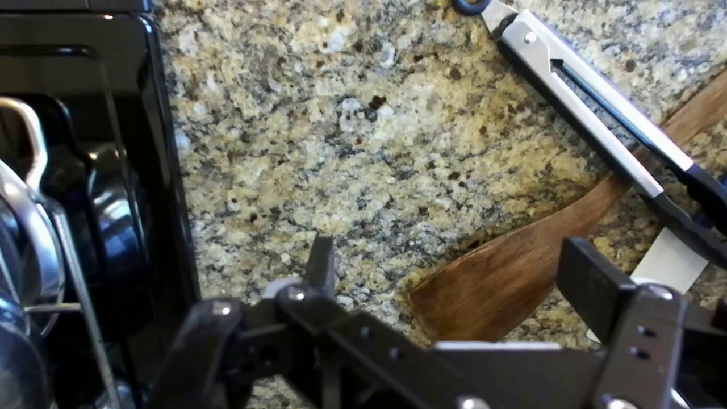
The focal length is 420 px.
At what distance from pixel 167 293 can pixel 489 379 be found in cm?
26.8

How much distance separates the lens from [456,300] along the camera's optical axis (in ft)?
0.957

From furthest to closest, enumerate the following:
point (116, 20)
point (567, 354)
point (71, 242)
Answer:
point (71, 242), point (116, 20), point (567, 354)

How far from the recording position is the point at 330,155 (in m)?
0.271

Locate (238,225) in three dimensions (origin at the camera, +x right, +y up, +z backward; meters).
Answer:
(-0.088, -0.014, -0.286)

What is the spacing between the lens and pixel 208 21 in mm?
245

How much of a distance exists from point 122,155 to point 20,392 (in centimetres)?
14.2

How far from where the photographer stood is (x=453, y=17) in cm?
24.5

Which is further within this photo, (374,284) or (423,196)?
(374,284)

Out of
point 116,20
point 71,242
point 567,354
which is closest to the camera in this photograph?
point 567,354

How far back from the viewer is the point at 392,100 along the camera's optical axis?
0.260 metres

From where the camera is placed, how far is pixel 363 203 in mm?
281

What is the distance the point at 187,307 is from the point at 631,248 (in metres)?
0.318

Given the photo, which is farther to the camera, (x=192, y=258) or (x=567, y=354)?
(x=192, y=258)

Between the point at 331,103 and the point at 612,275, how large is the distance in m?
0.185

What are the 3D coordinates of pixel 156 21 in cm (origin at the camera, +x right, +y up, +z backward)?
(-12.4, 10.8, -24.6)

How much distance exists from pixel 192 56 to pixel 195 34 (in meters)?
0.013

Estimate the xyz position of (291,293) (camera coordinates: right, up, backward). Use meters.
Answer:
(-0.021, -0.024, -0.113)

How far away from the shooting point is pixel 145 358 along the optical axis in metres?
0.311

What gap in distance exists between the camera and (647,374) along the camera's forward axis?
0.255 ft

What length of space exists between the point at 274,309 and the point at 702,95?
288mm

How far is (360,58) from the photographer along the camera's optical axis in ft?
0.826

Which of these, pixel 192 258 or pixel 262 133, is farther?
pixel 192 258
